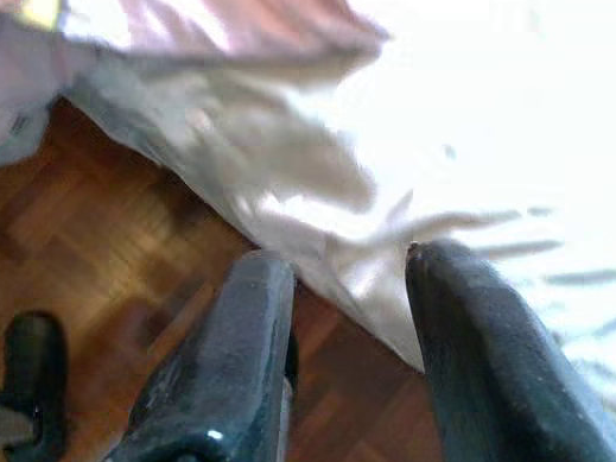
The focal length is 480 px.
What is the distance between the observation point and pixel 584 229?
0.871 feet

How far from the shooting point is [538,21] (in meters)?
0.269

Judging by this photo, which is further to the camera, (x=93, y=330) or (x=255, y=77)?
(x=93, y=330)

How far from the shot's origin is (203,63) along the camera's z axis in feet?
0.890

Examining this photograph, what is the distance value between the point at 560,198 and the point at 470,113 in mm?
72

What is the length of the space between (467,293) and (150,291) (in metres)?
0.689

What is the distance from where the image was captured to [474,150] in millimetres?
263

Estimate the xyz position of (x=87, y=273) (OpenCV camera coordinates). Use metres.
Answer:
(-0.319, 0.062, 0.703)

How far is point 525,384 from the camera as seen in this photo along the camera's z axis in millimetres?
56

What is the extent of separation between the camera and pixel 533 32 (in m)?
0.269

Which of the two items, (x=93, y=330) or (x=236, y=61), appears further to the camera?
(x=93, y=330)

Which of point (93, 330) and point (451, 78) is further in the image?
point (93, 330)

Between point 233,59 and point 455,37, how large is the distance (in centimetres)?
12.4

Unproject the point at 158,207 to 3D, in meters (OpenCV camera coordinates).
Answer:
(-0.221, -0.035, 0.714)

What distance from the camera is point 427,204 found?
26.2 cm

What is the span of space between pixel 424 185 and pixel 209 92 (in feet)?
0.450

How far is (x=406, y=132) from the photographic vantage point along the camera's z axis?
262 mm

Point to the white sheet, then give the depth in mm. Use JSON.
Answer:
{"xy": [527, 97], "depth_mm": 267}
